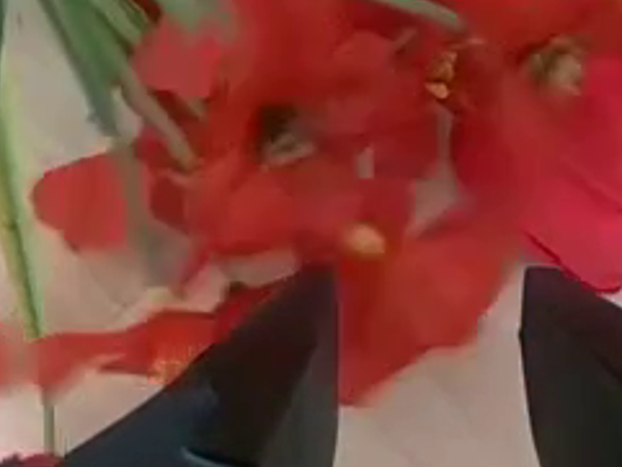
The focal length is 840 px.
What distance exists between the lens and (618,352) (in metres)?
0.080

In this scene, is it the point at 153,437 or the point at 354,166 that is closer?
the point at 153,437

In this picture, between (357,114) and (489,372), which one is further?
(489,372)

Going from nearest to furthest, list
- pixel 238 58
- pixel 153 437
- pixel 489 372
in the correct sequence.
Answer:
pixel 153 437
pixel 238 58
pixel 489 372

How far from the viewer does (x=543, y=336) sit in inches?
3.76

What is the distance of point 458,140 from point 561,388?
0.055 metres

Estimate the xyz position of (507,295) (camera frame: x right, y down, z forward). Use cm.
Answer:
(3.6, 1.1, 15.4)

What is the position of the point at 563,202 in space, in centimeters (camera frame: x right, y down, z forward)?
(4.1, -0.5, 13.4)

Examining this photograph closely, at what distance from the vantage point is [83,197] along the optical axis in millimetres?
156

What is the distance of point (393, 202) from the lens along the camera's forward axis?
13.7cm

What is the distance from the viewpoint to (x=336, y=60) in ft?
0.421

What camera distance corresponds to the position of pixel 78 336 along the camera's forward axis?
159mm

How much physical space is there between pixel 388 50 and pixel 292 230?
0.107ft

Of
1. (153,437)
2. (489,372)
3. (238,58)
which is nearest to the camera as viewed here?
(153,437)

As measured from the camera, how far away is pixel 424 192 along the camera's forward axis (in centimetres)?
13.8

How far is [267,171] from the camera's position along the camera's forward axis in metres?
0.135

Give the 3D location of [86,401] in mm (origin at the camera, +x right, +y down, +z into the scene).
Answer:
(-41, 31, 160)

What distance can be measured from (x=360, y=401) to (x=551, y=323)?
0.223ft

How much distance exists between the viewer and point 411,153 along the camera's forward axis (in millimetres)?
136

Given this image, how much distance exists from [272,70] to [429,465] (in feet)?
0.251

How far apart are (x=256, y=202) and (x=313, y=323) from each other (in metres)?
0.052

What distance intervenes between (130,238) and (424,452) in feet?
0.220

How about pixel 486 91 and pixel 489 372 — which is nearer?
pixel 486 91
